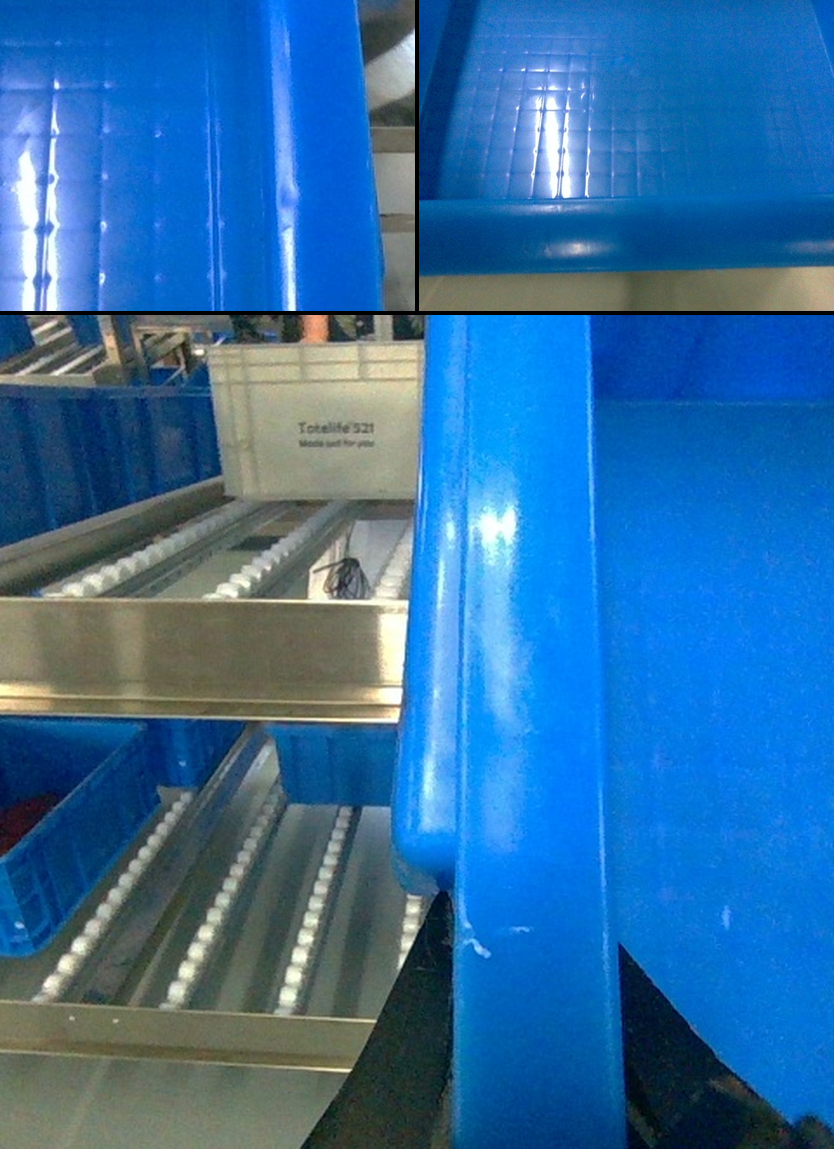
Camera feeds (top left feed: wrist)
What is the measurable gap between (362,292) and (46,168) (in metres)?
0.198

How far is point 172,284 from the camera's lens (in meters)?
0.235

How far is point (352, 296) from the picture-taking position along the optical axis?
7.7 centimetres

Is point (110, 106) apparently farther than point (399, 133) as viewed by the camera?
No

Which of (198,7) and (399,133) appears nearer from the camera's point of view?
(198,7)

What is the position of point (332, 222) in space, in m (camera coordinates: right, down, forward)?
(0.017, 0.009, 0.081)

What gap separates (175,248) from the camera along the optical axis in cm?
24.1

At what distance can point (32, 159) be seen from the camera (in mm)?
256

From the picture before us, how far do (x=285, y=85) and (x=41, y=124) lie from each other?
19.0cm

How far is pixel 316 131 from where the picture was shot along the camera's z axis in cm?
8.6

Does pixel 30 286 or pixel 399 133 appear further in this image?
pixel 399 133

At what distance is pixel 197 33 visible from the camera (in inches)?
10.66

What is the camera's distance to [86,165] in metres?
0.255

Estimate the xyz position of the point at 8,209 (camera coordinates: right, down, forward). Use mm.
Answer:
(-79, 22, 248)

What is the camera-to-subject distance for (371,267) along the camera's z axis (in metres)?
0.079

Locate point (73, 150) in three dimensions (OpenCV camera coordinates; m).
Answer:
(-0.055, -0.001, 0.257)

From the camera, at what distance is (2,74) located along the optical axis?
0.268 metres

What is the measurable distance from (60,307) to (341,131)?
176 millimetres

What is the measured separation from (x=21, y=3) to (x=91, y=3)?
30 mm

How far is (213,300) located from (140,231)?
42mm

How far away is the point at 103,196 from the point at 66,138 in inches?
1.18
